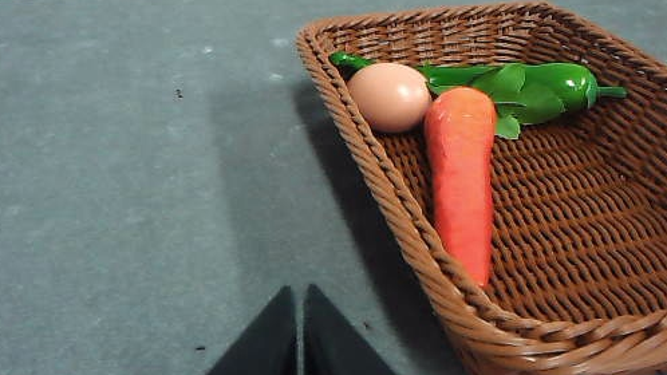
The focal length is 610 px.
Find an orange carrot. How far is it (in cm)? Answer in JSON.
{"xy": [464, 180], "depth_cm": 29.7}
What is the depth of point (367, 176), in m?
0.268
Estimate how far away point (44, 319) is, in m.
0.281
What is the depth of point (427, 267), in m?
0.214
